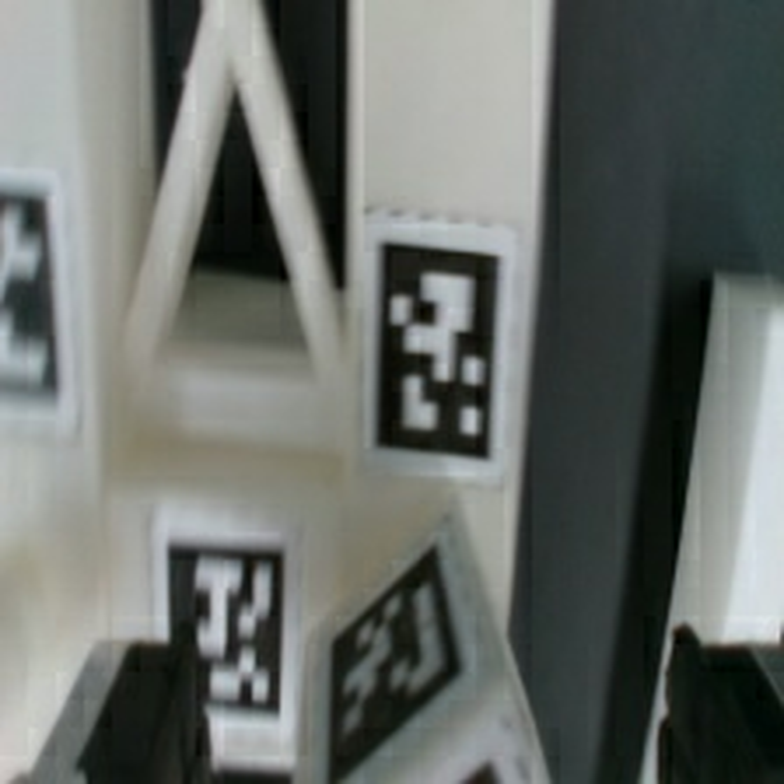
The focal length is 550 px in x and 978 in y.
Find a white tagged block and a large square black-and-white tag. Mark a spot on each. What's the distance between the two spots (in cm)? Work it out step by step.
White tagged block: pixel (421, 666), depth ~ 7.5 cm
Large square black-and-white tag: pixel (435, 302), depth ~ 9.1 cm
Offset across the image ~ 2.9 cm
Depth offset = 9.1 - 7.5 = 1.6 cm
Straight-line distance = sqrt(offset across the image**2 + depth offset**2) = sqrt(2.9**2 + 1.6**2) = 3.3 cm
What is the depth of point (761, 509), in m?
0.179
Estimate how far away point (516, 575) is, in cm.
21.3
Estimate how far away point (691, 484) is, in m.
0.208
